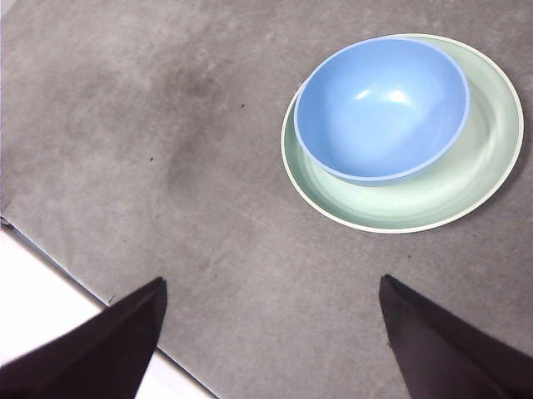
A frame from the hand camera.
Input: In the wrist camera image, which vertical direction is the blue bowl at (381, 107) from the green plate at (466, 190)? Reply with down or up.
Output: Up
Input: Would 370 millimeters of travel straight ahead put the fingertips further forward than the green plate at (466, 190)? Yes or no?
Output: Yes
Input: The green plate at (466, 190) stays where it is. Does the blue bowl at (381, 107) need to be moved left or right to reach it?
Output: Right
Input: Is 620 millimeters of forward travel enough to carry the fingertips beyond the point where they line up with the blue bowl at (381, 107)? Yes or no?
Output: Yes
